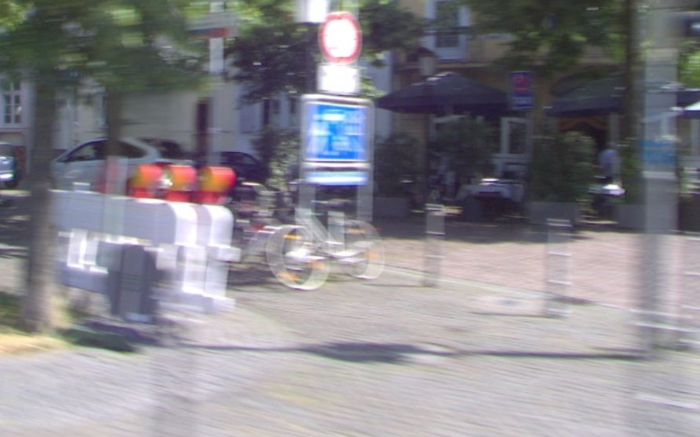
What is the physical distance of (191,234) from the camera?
6276mm

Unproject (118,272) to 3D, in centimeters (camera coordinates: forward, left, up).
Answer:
(584, 178, -40)

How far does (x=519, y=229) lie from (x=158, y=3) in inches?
417

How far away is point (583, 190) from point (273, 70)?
7.20 meters

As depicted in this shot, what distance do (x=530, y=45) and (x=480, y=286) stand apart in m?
9.34

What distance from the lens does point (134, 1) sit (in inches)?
246

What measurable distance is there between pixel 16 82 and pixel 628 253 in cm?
943

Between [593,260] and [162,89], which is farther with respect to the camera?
[593,260]

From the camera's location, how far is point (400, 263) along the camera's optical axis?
422 inches

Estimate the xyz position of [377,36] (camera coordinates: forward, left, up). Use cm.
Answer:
(1647, -58, 377)

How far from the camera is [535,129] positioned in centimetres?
2427

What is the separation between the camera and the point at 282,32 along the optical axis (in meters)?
16.2

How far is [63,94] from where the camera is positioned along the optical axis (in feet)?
19.1

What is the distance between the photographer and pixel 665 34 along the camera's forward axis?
573 cm

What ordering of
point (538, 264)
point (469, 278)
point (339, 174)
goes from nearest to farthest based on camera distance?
point (469, 278), point (538, 264), point (339, 174)

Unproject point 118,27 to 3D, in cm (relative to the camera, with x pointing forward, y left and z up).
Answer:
(568, 178, 141)

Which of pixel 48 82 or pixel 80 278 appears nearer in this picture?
pixel 48 82

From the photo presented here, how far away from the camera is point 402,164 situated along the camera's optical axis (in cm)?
1740

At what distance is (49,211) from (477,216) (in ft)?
39.8

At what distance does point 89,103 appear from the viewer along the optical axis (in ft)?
20.0

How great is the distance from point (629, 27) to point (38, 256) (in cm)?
1370

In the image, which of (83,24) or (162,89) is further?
(162,89)

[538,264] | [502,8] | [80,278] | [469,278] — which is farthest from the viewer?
[502,8]
